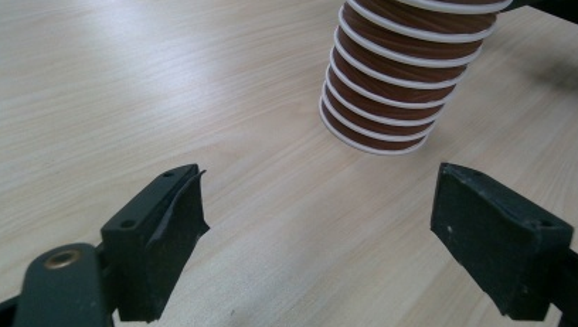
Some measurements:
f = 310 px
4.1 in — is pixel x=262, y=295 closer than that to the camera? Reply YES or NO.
NO.
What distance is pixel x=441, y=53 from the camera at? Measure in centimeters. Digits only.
16.0
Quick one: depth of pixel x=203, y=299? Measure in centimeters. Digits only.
14.9
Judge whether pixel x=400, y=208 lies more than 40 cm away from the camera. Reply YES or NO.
NO.
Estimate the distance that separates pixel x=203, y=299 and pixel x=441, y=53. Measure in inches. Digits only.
6.9
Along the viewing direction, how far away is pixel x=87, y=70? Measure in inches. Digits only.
9.9
